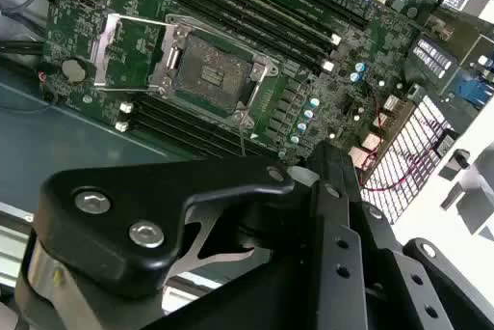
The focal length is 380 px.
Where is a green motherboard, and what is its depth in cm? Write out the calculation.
Pixel: (205, 59)
Edges: (44, 62), (403, 62)
Apparent size = 403 - 44 = 359 px
True size ≈ 31.7 cm
Depth = focal length · true size / apparent size = 380 · 31.7 / 359 = 33.6 cm
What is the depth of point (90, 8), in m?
0.31
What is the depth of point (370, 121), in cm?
34.6
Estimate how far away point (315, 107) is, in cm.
34.5
